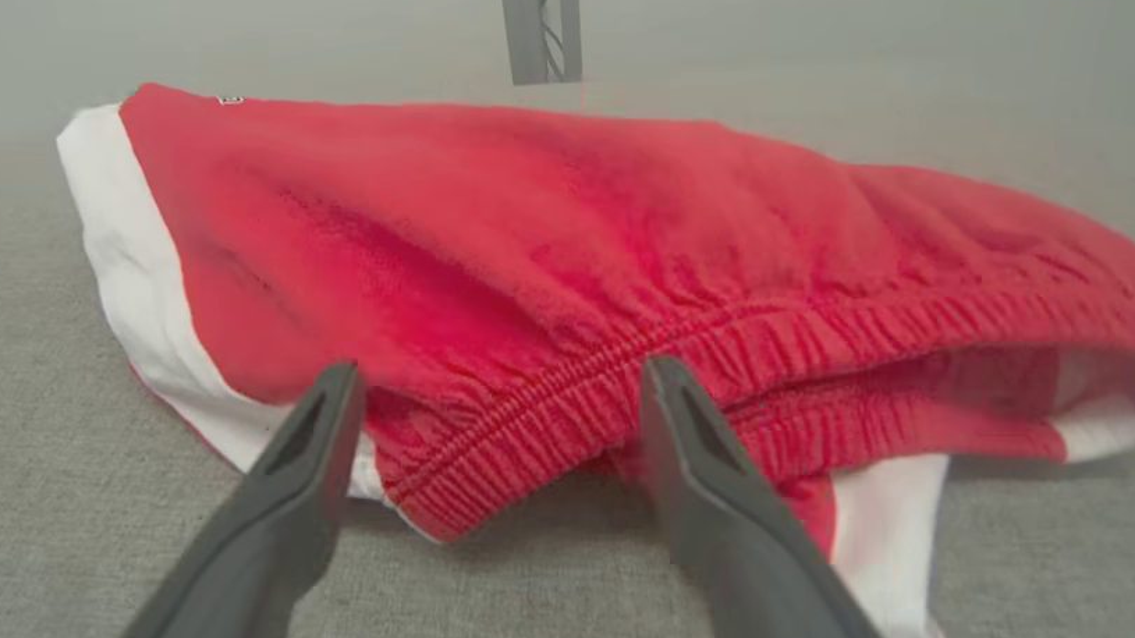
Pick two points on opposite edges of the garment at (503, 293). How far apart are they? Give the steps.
Actual size ≈ 29.2 cm
Edges: (61, 152), (1011, 456)
Size in the image = sqrt((1011 - 61)^2 + (456 - 152)^2) = 997 px
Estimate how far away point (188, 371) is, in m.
0.17
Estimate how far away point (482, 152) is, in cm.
17.7
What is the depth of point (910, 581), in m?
0.12
